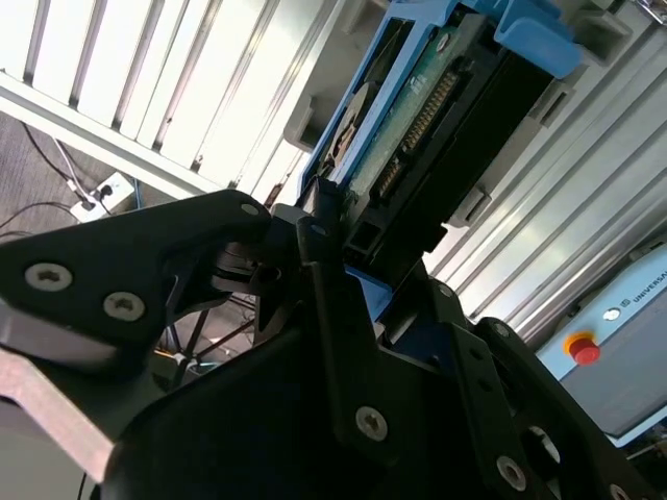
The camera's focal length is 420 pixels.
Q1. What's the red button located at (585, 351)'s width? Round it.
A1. Around 3 centimeters.

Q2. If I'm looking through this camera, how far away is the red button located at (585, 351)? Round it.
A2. Around 45 centimeters.

